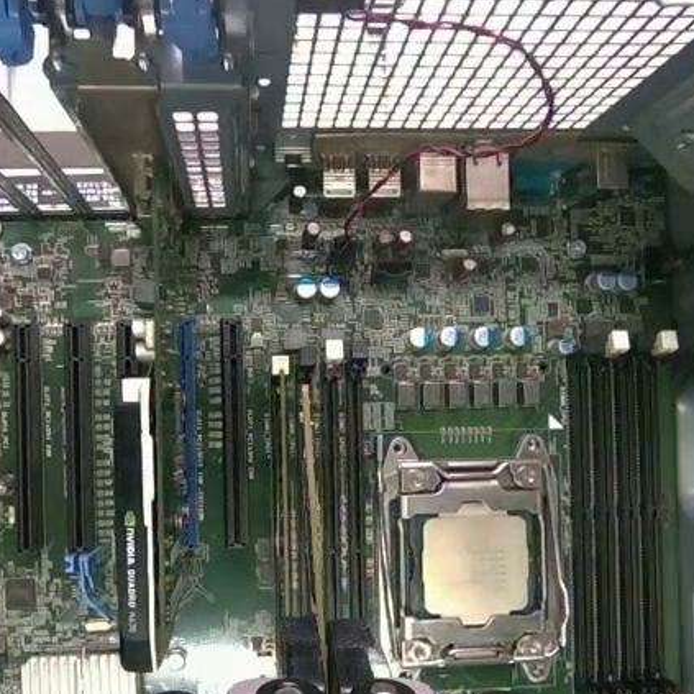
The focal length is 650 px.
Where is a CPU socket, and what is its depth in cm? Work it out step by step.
Pixel: (470, 545)
Edge pixels: (471, 462), (474, 664)
Apparent size = √((474 − 471)² + (664 − 462)²) = 202 px
Physical size ≈ 8.3 cm
Depth = focal length × physical size ÷ apparent size = 650 × 8.3 ÷ 202 = 26.7 cm
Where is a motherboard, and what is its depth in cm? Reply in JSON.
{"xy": [455, 470], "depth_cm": 26.5}
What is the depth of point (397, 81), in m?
0.197
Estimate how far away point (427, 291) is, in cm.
27.0
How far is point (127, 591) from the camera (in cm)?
19.3
